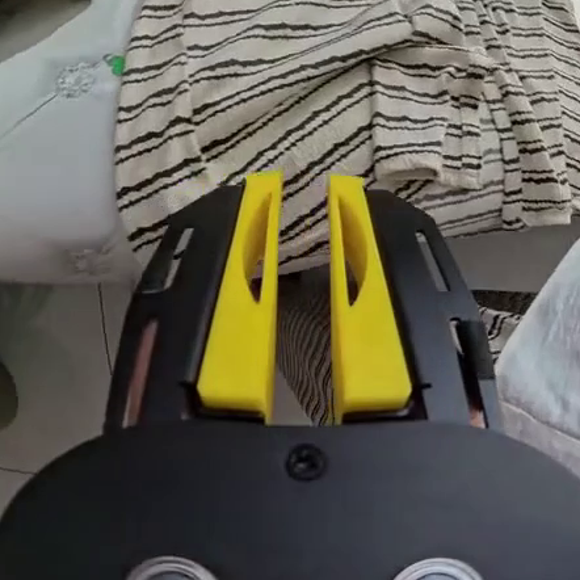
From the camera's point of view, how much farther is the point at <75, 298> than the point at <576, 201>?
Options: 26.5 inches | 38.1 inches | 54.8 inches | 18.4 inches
26.5 inches
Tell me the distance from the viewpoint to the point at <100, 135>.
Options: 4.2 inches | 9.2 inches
9.2 inches
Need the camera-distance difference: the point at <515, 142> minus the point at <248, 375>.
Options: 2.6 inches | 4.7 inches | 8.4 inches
8.4 inches
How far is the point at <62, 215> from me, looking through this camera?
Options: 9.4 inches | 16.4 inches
9.4 inches
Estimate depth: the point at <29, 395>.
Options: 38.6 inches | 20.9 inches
38.6 inches
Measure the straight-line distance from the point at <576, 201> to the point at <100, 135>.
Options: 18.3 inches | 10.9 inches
18.3 inches
